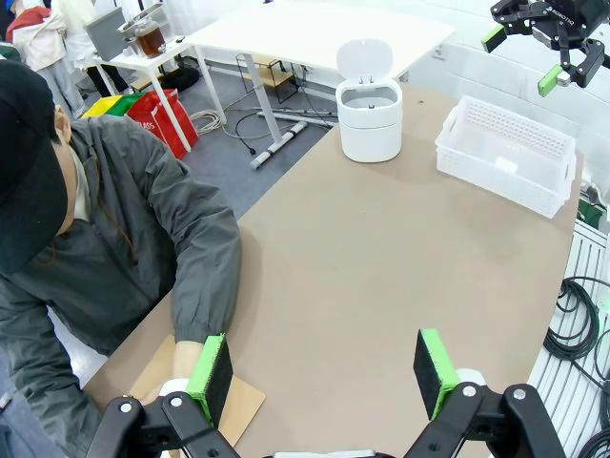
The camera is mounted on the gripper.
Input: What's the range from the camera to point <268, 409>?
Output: I'd say 0.458 meters.
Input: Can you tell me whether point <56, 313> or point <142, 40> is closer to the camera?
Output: It looks like point <56, 313> is nearer.
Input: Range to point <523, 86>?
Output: I'd say 1.382 meters.
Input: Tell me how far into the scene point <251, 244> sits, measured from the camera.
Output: It's 0.641 meters away.
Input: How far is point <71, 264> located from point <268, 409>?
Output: Roughly 0.409 meters.
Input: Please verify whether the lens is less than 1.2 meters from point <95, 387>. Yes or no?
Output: yes
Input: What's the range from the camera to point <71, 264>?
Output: It's about 0.505 meters away.
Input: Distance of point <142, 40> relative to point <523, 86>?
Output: It's about 2.189 meters.
